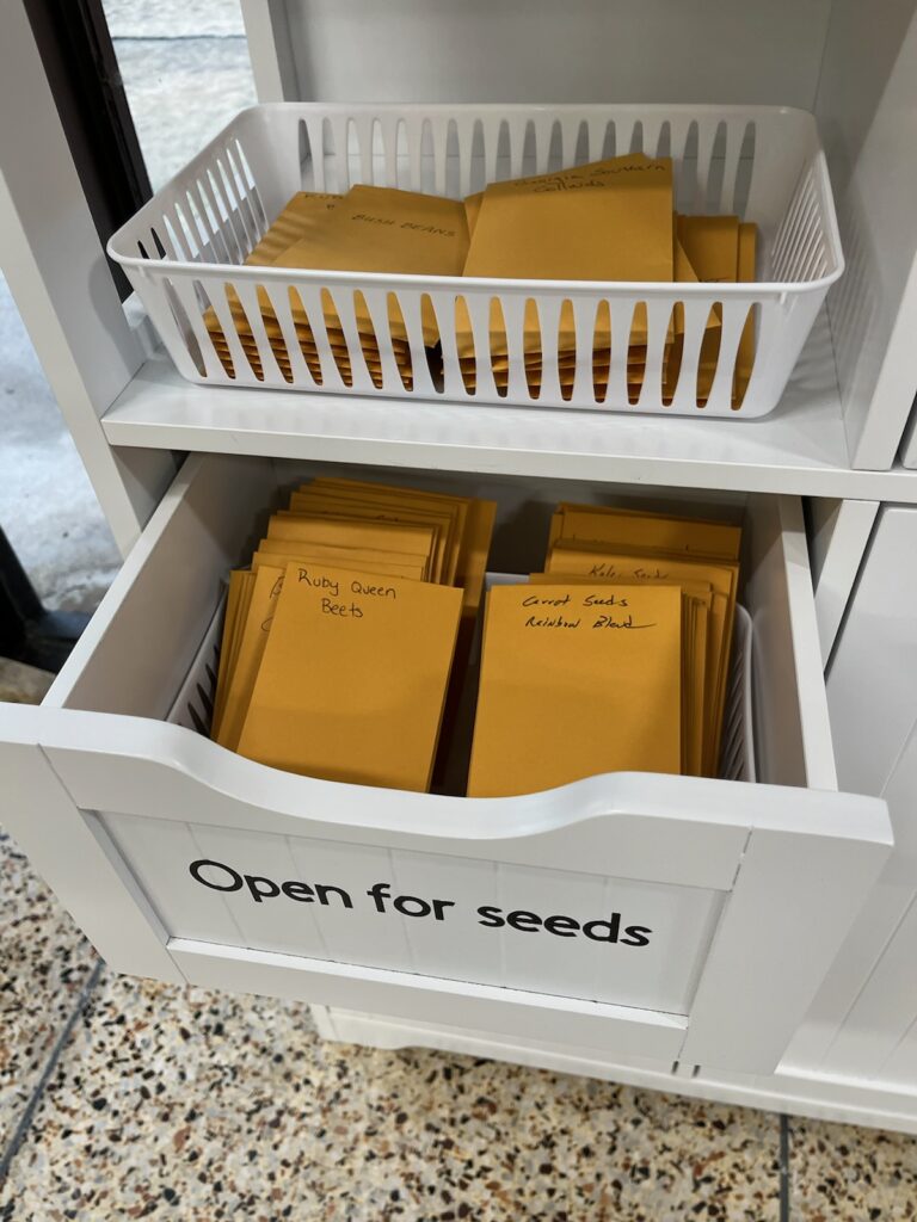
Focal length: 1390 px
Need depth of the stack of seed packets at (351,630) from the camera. 57.1 centimetres
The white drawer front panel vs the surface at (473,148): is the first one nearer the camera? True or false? True
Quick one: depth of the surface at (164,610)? 57.2 centimetres
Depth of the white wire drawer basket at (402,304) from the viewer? 50.0 centimetres
